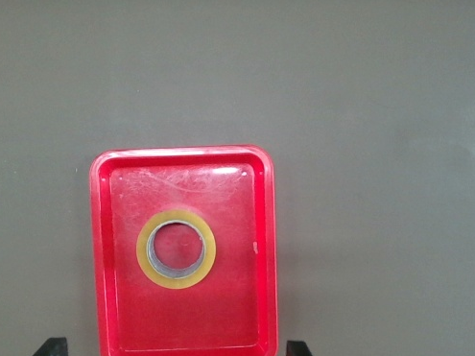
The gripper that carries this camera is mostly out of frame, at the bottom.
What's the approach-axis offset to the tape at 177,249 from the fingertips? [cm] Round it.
41 centimetres.
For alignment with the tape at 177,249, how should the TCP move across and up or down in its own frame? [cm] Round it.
Left: 3 centimetres, down: 4 centimetres.
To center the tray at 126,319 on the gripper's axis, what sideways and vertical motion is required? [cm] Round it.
Left: 11 centimetres, down: 15 centimetres.
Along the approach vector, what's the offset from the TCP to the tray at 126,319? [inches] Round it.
16 inches.
